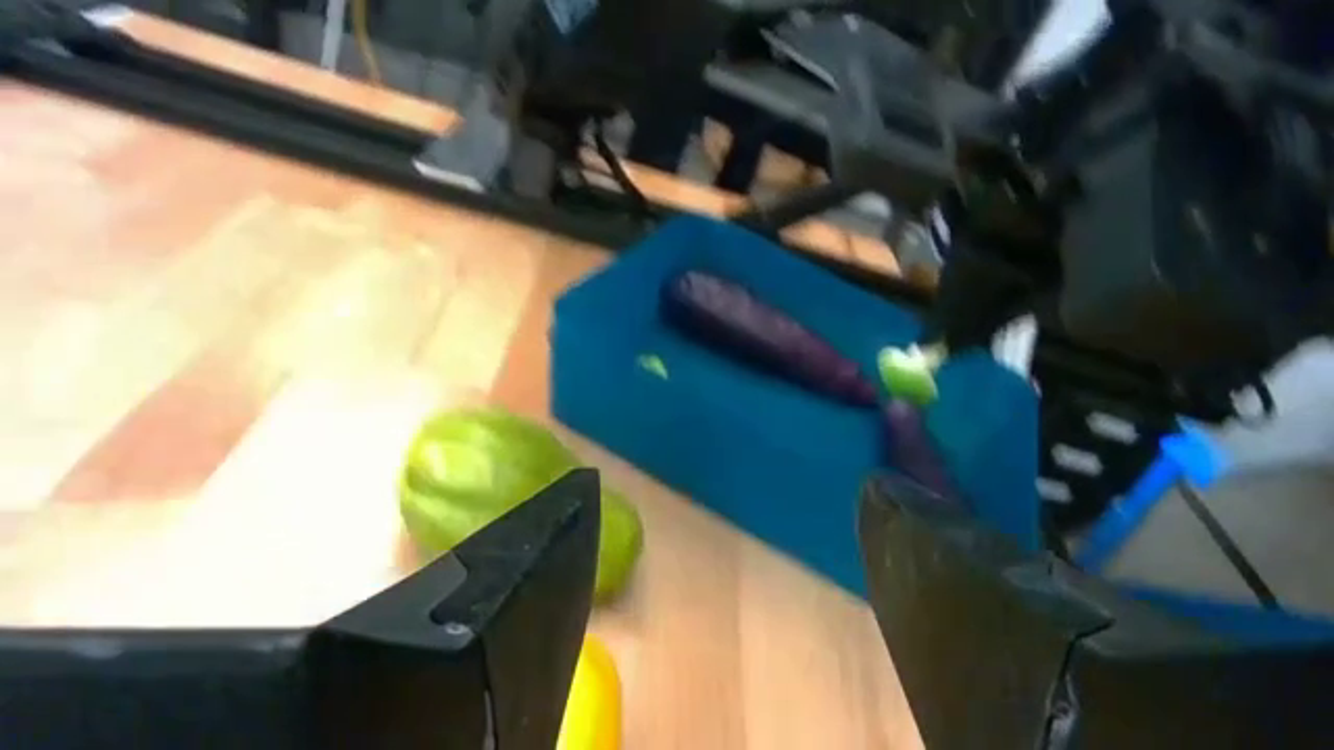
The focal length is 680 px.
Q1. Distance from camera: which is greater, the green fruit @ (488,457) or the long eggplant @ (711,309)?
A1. The long eggplant

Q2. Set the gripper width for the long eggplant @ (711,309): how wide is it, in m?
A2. ~0.040 m

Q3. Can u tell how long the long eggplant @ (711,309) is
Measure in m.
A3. ~0.163 m

